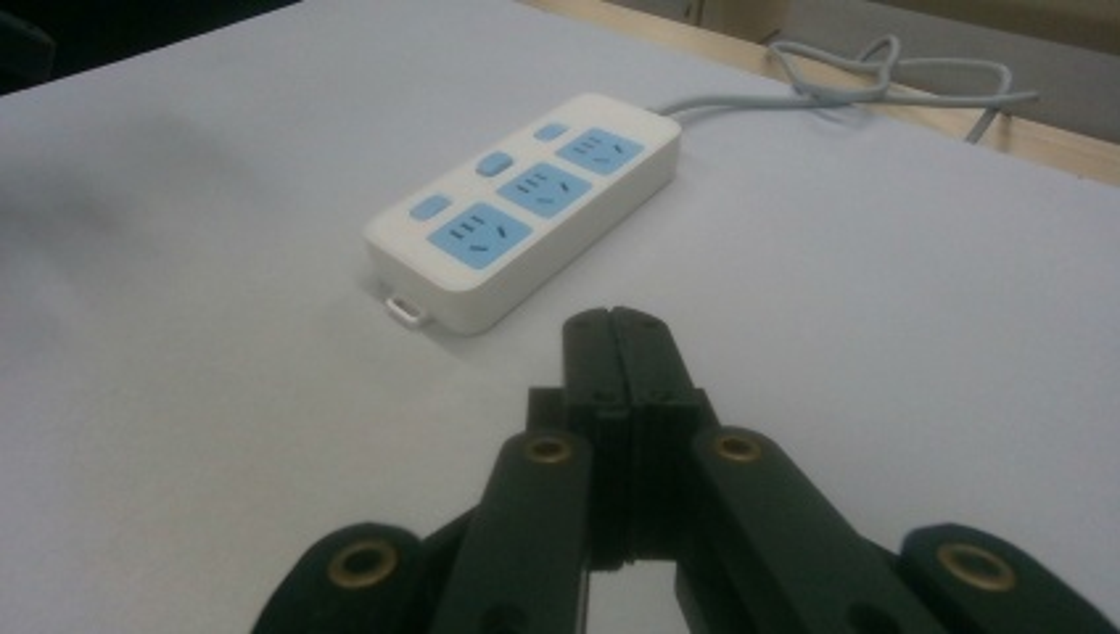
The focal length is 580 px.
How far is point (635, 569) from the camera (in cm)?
18.1
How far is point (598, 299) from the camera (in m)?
0.26
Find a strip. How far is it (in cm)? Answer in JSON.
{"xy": [529, 217], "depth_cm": 25.4}
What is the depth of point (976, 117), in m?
0.38
